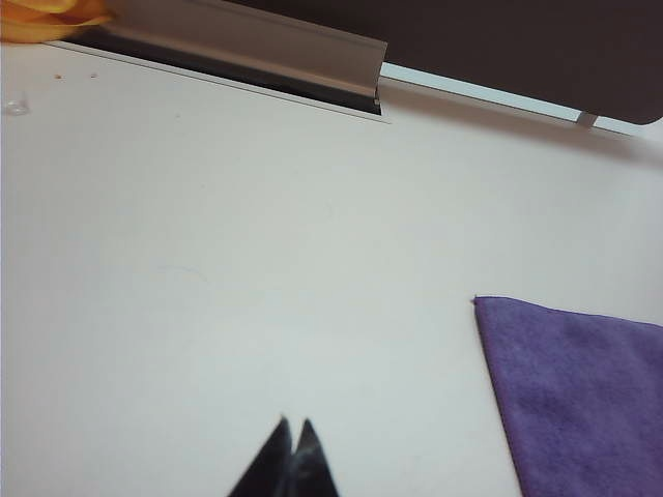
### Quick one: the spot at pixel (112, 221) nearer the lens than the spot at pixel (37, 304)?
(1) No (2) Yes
(1)

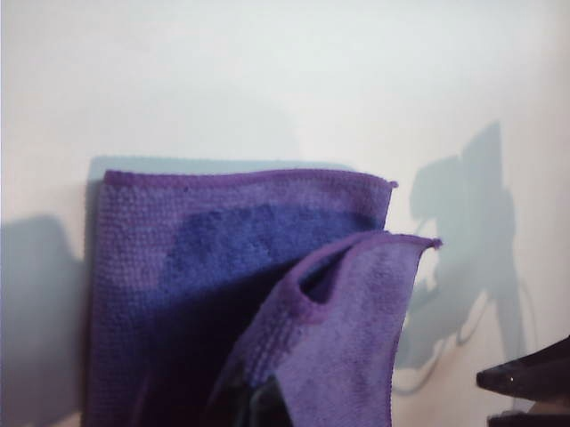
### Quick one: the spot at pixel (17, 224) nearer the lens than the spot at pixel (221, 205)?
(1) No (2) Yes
(2)

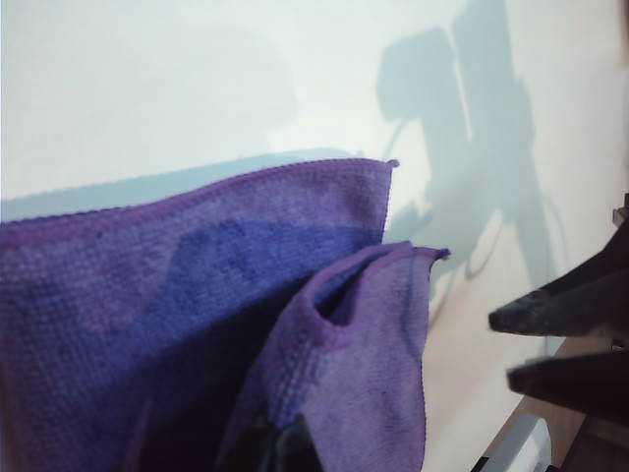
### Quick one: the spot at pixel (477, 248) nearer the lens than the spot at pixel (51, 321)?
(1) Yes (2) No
(2)

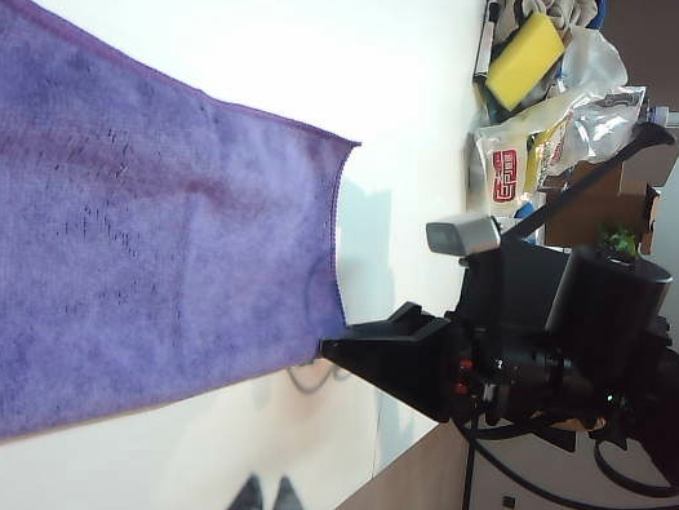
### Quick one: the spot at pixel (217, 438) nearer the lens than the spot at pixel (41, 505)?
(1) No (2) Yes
(1)

